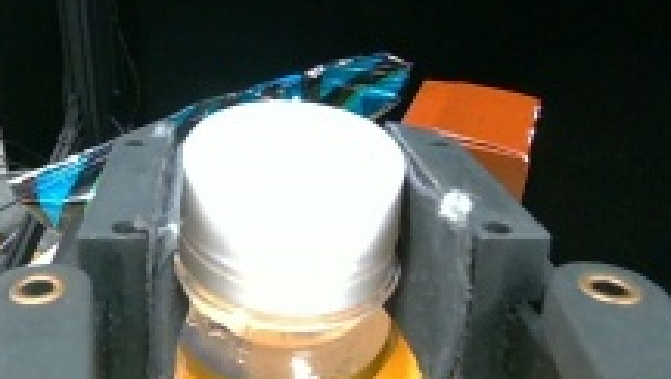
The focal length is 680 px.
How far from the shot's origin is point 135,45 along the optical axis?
4.337 feet

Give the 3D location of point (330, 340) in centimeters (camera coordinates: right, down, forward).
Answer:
(-0.1, 1.7, 7.9)

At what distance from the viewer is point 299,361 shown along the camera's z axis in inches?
3.09

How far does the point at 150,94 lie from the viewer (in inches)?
53.99

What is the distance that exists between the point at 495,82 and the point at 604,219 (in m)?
0.268

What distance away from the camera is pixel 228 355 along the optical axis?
0.079m

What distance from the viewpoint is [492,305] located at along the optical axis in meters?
0.079

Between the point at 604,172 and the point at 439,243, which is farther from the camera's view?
the point at 604,172

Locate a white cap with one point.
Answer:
[284, 184]

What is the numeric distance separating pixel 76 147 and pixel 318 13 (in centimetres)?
61.9

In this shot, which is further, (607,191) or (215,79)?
(215,79)

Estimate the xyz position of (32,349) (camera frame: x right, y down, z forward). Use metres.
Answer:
(-0.027, 0.015, 0.059)

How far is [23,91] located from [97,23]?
224 mm

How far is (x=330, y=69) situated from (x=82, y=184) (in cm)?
11.7

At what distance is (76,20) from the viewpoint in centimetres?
124.7

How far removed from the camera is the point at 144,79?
4.459ft

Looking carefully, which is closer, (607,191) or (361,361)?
(361,361)

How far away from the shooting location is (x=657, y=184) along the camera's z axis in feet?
3.460
